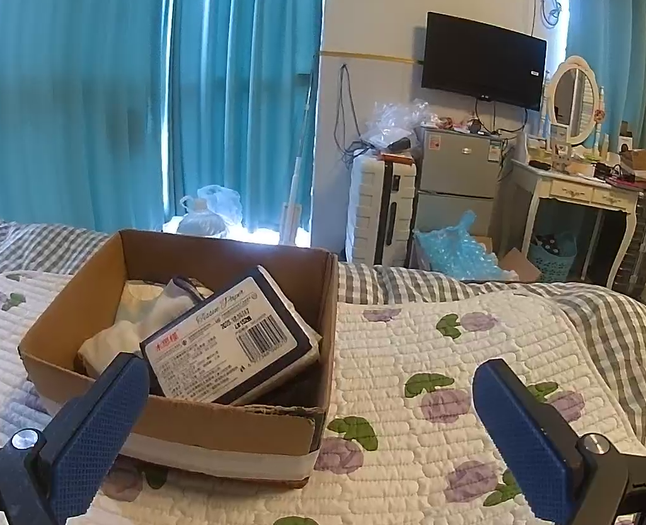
How far does the dark wrapped tissue pack @ [229, 345] lie from the point of view of this shot?
Answer: Somewhere near 25.8 cm.
Pixel [483, 258] from the dark wrapped tissue pack @ [229, 345], distance?
Answer: ~139.2 cm
What is the depth value of pixel [77, 139]?
Answer: Around 132.4 cm.
So how far away from us is the flowered quilt @ [440, 452] in this picture?
Answer: Around 29.6 cm.
Is pixel [447, 419] less than 20 cm out from the lens?
Answer: No.
I want to know how far pixel [271, 331] is from the camera.
Answer: Looks like 26.1 cm.
